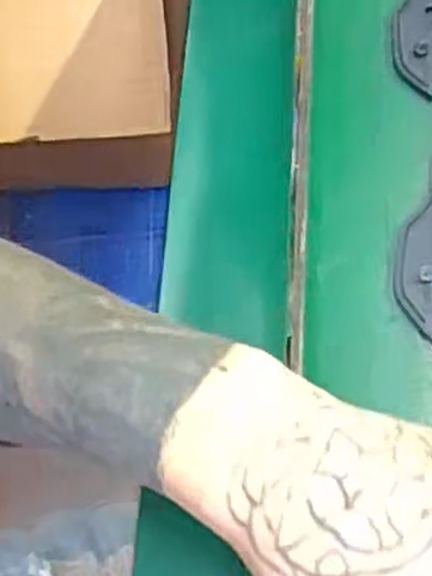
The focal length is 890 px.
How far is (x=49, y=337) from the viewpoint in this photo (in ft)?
0.96

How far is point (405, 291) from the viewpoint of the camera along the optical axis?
13.70 inches

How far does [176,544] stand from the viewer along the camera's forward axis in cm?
30.5

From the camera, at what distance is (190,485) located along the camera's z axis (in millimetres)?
262

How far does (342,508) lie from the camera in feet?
0.82

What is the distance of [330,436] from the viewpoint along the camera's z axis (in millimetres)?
264

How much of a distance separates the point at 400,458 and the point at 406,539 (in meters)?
0.03

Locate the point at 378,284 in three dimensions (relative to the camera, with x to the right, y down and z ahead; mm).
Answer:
(65, -1, 352)

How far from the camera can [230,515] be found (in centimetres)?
25.8

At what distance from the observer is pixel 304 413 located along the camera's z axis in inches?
10.46

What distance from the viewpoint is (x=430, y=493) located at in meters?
0.25

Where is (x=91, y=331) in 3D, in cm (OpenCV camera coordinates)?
(-4.0, 1.4, 29.3)

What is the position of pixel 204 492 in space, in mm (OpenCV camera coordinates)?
(-3, 60, 260)
